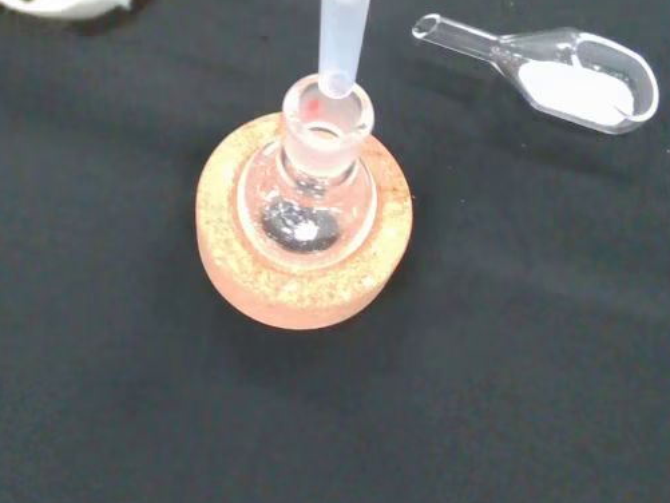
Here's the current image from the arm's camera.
**When you look at this picture and think about how far things are from the camera, which would you say is nearer, pixel (104, 173) or the round-bottom flask seen at (308, 187)?**
The round-bottom flask seen at (308, 187)

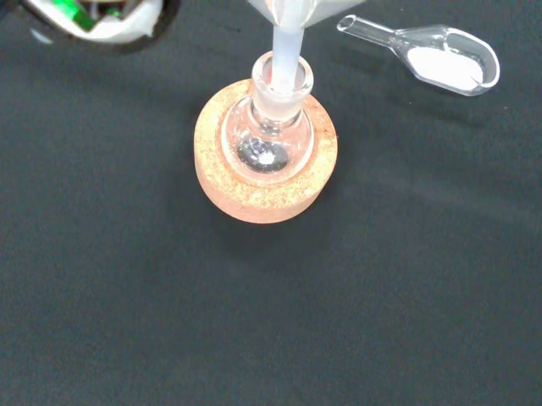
**When you look at this picture and think about how far things are from the camera, which would you say is nearer, the flask seen at (265, 127) or pixel (165, 138)?**
The flask seen at (265, 127)

